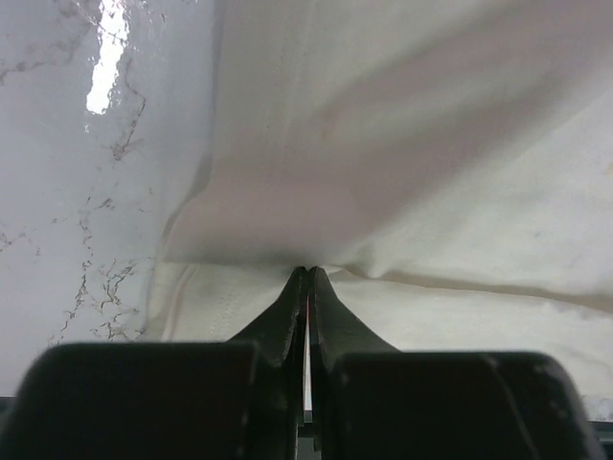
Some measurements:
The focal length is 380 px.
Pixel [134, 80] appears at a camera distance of 9.7 cm.
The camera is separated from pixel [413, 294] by 17.6 cm.
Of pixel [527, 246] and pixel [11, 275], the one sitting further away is pixel [527, 246].
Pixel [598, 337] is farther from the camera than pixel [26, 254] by 11.9 cm.
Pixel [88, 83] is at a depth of 9.5 cm.
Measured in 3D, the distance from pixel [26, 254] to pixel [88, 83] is 6.5 cm.
